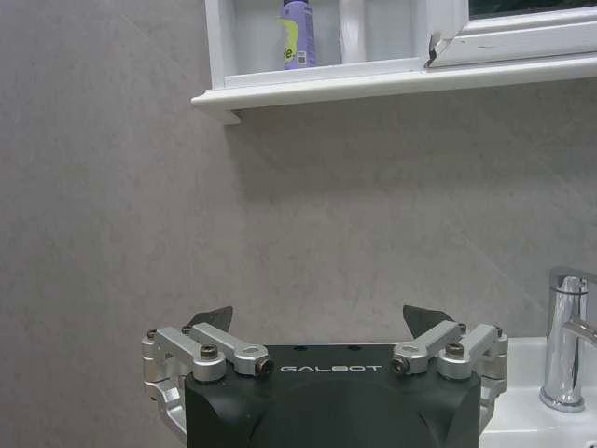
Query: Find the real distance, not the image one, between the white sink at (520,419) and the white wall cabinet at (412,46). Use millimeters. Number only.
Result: 546
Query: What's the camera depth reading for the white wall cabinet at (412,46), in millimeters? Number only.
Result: 545
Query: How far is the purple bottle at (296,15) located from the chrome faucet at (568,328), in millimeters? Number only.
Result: 546
